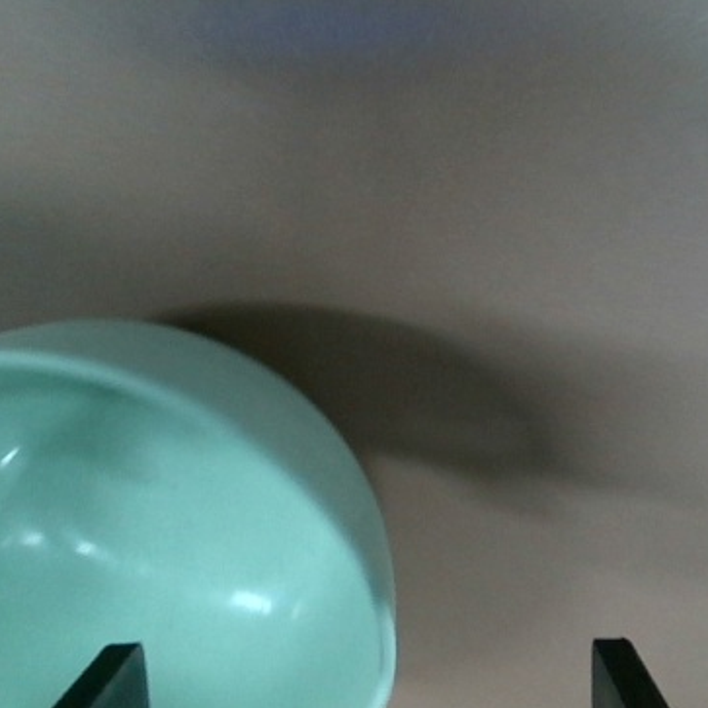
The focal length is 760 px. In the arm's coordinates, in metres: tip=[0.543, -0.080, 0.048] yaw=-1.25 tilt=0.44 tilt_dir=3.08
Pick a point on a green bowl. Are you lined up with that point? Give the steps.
Green bowl: pixel (47, 494)
Going straight down, the gripper lands at: (376, 637)
Gap right in the picture ≈ -0.105 m
Gap up in the picture ≈ -0.002 m
Picture right, in the arm's axes = (cos(yaw), sin(yaw)) = (cos(-1.25), sin(-1.25)) = (0.315, -0.949)
Picture up, in the arm's axes = (-sin(yaw), cos(yaw)) = (0.949, 0.315)
Move = gap right × picture right + gap up × picture up = -0.105 × (0.315, -0.949) + (-0.002) × (0.949, 0.315) = (-0.035, 0.099) m
Goal = tip + move = (0.543, -0.080) + (-0.035, 0.099) = (0.508, 0.019) m
Distance to move = √((-0.035)² + 0.099²) = 0.105 m
Lined up (within 0.02 m)? 0.105 ≥ 0.02, so no
